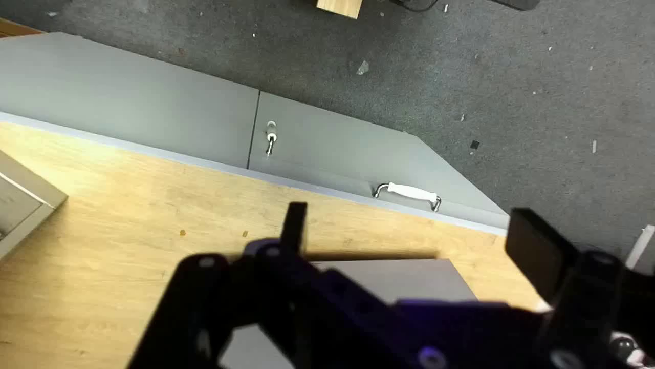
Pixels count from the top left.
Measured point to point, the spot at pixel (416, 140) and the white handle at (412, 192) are 31 inches apart.
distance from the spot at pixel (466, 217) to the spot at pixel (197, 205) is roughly 21 inches
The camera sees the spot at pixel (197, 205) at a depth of 24 inches.
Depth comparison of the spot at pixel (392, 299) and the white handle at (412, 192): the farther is the white handle at (412, 192).
